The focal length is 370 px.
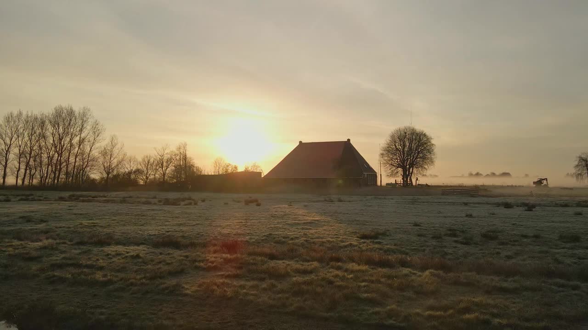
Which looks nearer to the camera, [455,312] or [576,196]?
[455,312]

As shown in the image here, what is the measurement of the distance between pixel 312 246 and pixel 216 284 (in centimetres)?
548

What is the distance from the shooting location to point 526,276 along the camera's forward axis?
10.5m

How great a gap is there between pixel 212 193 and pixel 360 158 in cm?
3167

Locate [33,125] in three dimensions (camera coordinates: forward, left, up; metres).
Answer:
(68.25, 47.54, 7.25)

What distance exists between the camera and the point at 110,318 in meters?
8.09

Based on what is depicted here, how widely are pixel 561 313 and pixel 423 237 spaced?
8.92m

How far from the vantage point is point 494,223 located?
21.1m

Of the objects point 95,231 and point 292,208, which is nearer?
point 95,231

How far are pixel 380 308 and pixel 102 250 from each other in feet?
35.7

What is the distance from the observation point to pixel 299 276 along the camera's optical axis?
425 inches

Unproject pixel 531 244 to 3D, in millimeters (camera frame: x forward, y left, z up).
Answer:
(14922, -9460, -3196)

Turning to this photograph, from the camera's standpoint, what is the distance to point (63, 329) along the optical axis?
784cm

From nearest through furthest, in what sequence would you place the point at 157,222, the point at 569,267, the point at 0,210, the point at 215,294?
the point at 215,294
the point at 569,267
the point at 157,222
the point at 0,210

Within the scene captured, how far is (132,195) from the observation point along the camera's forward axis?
172 ft

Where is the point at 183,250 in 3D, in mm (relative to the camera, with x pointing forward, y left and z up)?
(14109, 4148, -3247)

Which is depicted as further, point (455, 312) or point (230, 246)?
point (230, 246)

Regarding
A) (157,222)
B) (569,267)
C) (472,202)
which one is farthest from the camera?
(472,202)

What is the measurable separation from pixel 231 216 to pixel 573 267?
1837 centimetres

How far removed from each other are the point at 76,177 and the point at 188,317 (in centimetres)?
7665

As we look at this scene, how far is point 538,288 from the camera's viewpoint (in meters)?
9.43

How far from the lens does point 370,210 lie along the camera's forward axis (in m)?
30.2

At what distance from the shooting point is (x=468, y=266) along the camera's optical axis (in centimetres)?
1155
